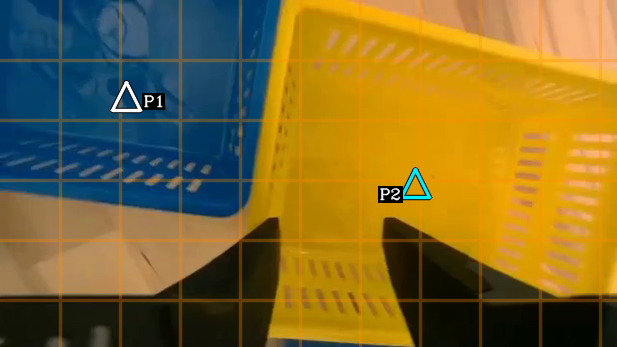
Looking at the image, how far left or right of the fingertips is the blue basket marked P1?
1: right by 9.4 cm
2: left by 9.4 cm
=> 2
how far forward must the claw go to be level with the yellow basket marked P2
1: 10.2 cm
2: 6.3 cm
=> 2
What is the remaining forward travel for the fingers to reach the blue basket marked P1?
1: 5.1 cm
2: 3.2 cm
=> 1
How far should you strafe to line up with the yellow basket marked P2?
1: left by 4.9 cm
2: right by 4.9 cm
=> 2
